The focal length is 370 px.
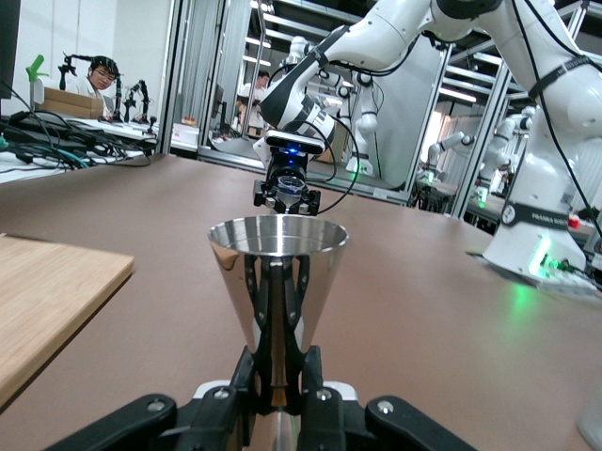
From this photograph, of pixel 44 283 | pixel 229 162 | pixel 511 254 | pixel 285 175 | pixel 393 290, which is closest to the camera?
pixel 44 283

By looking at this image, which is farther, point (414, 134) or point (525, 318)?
point (414, 134)

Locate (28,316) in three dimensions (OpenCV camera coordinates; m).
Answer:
(-0.201, 0.063, 0.263)

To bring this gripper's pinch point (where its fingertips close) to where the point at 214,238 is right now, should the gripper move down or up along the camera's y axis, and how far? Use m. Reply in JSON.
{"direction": "up", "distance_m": 0.059}

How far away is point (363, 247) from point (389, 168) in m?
1.870

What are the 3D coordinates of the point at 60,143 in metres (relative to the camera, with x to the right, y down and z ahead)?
(-0.635, -0.225, 0.942)

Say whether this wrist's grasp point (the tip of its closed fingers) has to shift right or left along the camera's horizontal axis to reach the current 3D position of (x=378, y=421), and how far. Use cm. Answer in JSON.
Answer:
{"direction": "right", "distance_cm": 3.2}

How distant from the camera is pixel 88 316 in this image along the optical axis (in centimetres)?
30.1

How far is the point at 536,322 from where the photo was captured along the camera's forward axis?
0.535m

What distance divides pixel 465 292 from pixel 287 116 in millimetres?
446

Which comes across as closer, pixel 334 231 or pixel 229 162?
pixel 334 231

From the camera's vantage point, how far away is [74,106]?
88.32 inches

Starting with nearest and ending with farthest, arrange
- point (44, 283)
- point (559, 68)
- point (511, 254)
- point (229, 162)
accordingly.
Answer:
point (44, 283) < point (559, 68) < point (511, 254) < point (229, 162)

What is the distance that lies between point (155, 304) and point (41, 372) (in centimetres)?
11.7

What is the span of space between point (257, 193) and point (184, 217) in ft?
0.454

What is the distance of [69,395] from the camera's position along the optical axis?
226 mm

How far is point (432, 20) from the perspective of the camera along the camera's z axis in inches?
27.68

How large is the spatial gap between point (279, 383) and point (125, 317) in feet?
0.819

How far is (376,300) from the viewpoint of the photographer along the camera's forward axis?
1.591 feet

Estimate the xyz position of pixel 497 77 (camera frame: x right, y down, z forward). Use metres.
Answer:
(0.727, -0.573, 1.361)

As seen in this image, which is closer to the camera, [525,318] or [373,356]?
[373,356]

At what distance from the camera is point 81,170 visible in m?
0.818

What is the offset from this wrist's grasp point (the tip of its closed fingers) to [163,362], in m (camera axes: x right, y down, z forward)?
(-0.096, 0.038, 0.110)

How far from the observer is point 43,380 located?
0.232 meters

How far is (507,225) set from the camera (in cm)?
78.6

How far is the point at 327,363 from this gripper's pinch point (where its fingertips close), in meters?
0.171

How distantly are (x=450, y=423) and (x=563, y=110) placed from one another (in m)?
0.630
